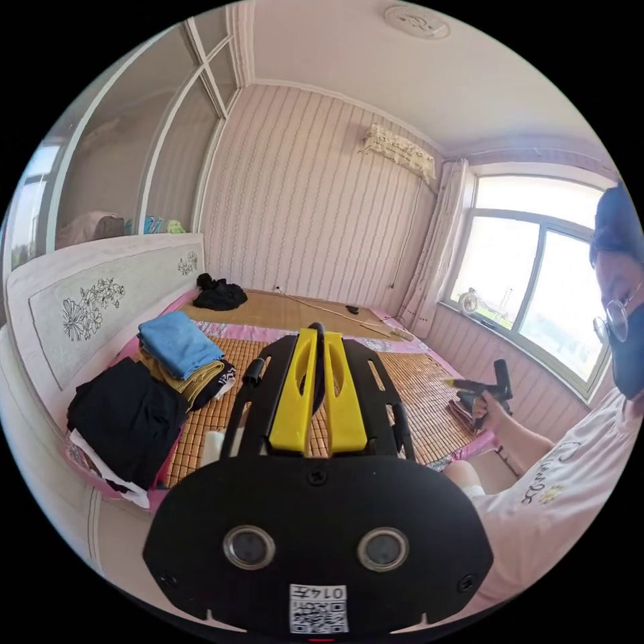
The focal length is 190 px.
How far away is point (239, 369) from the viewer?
77.2 centimetres

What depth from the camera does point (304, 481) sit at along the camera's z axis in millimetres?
44
